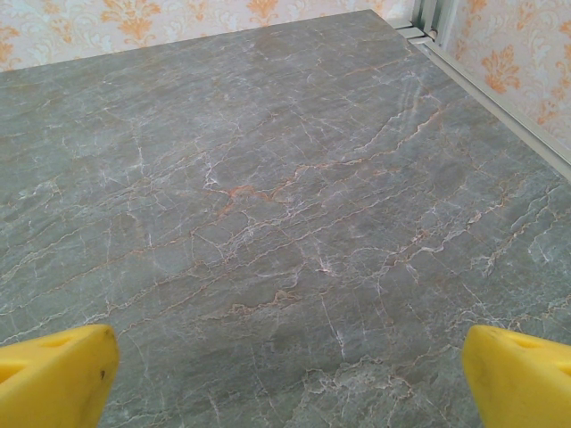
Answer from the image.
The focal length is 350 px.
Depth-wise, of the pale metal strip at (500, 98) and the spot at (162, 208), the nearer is the spot at (162, 208).
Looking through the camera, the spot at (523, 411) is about 7.1cm away.
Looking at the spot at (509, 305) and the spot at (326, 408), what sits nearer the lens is the spot at (326, 408).
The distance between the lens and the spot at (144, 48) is 39.0cm.
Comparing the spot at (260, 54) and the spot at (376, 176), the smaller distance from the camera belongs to the spot at (376, 176).
